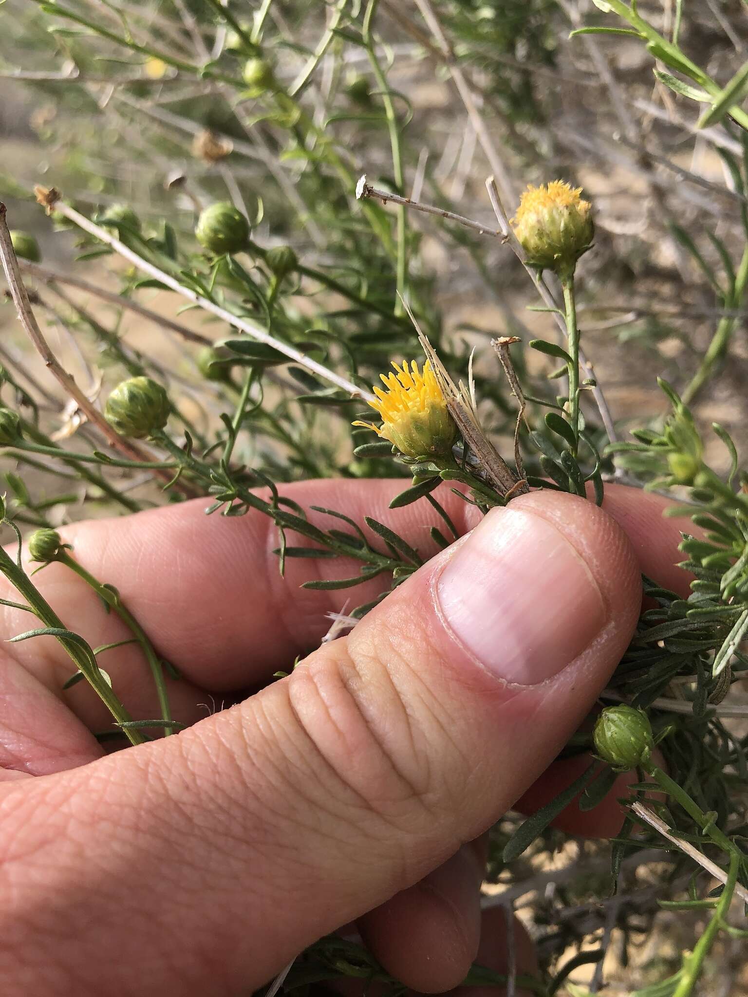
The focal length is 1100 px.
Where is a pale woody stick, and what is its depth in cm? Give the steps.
Pixel: (198, 298)
Edge pixels: (37, 191), (369, 400)
Span in pixels = √((369 − 37)² + (400 − 191)²) = 392 px
True span ≈ 5.1 cm
Depth = focal length × true span ÷ span in pixels = 1100 × 5.1 ÷ 392 = 14.3 cm
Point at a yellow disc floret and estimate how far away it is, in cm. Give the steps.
Pixel: (413, 413)
Edge pixels: (392, 364), (434, 455)
Span in pixels = √((434 − 392)² + (455 − 364)²) = 100 px
True span ≈ 1.1 cm
Depth = focal length × true span ÷ span in pixels = 1100 × 1.1 ÷ 100 = 12.1 cm
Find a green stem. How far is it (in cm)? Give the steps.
Pixel: (269, 508)
Edge pixels: (152, 437), (391, 570)
Span in pixels = √((391 − 152)² + (570 − 437)²) = 274 px
True span ≈ 3.5 cm
Depth = focal length × true span ÷ span in pixels = 1100 × 3.5 ÷ 274 = 14.1 cm
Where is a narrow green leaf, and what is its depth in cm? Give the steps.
Pixel: (545, 817)
Edge pixels: (503, 858), (596, 765)
Span in pixels = √((596 − 503)² + (858 − 765)²) = 132 px
True span ≈ 1.4 cm
Depth = focal length × true span ÷ span in pixels = 1100 × 1.4 ÷ 132 = 11.7 cm
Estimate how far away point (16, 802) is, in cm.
11.6
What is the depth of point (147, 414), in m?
0.139
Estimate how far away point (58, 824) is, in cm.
11.4
